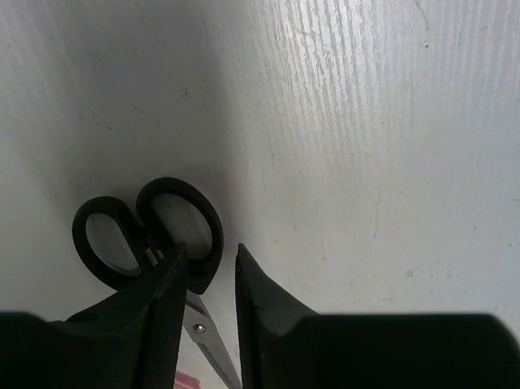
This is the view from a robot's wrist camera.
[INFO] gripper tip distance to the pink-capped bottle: 11 cm
